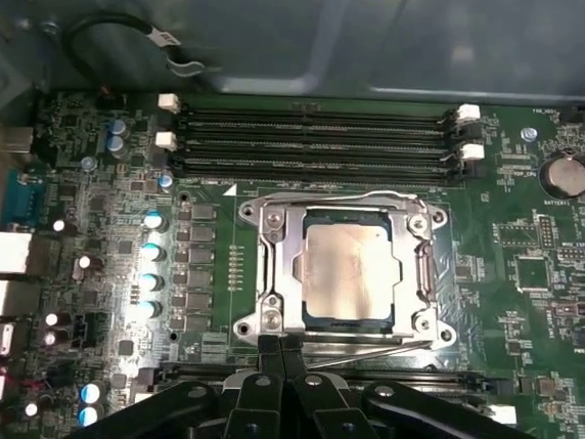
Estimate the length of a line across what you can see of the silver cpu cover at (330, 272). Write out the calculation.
True size ~ 8.3 cm
Opposite edges: (257, 274), (434, 271)
Size in pixels = sqrt((434 - 257)**2 + (274 - 271)**2) = 177 px
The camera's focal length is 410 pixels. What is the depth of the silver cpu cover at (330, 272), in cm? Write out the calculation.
Depth = focal length * true size / size in pixels = 410 * 8.3 / 177 = 19.2 cm
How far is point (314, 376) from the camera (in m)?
0.117
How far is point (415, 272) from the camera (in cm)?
18.8
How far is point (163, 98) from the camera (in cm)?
19.5
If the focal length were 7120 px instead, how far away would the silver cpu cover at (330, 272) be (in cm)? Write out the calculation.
Depth = focal length * true size / size in pixels = 7120 * 8.3 / 177 = 333.9 cm
